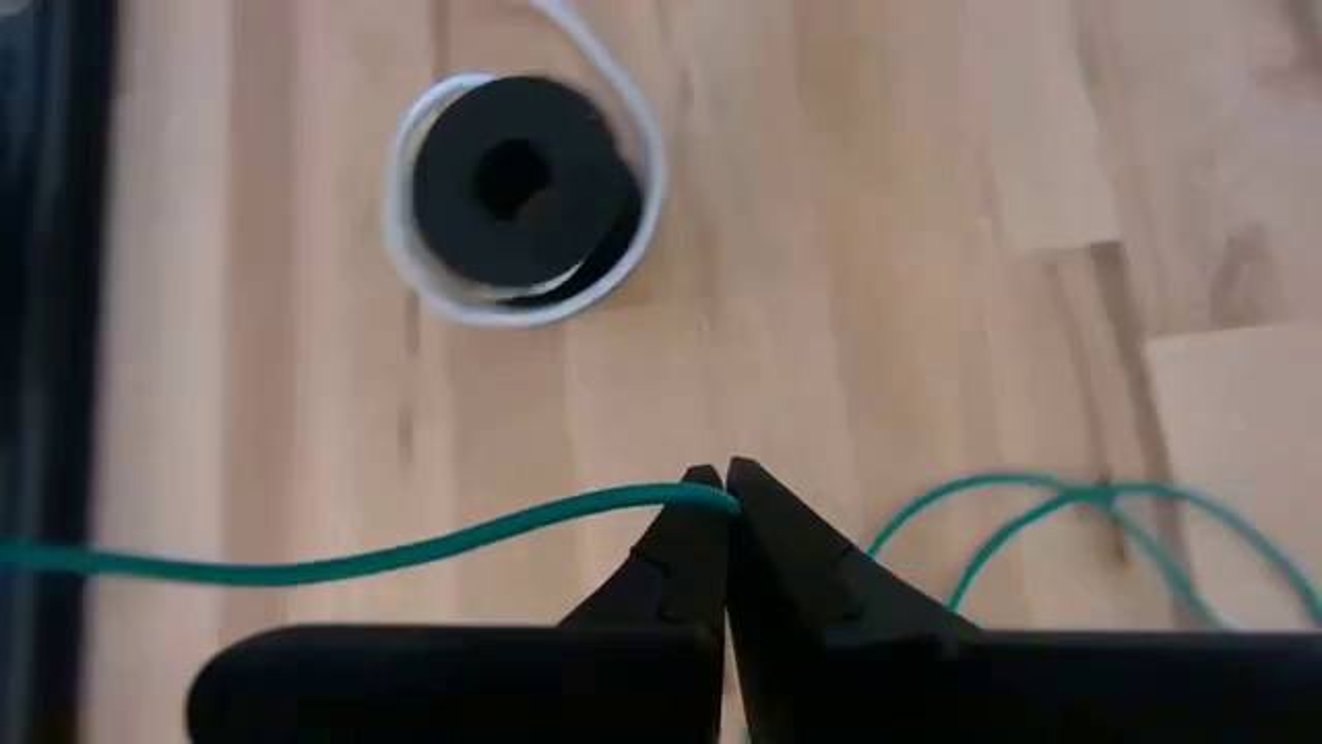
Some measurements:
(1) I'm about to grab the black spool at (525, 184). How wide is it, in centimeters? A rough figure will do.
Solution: roughly 6 cm
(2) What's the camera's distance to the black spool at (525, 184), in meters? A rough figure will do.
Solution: roughly 0.21 m
